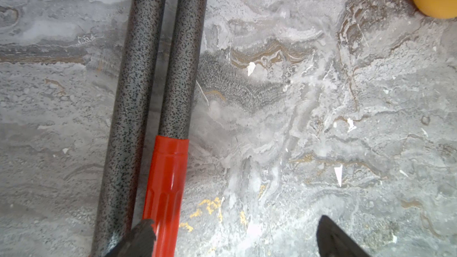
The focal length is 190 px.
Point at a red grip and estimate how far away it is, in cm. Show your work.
Location: (168, 163)
Edges: (144, 207), (179, 212)
Size in the image = sqrt((179 - 144)**2 + (212 - 207)**2) = 35 px
Physical size ~ 2.4 cm
Distance = focal length * physical size / size in the image = 190 * 2.4 / 35 = 13.0 cm
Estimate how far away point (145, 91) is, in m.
0.133
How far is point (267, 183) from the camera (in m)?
0.172
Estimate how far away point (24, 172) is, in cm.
13.3
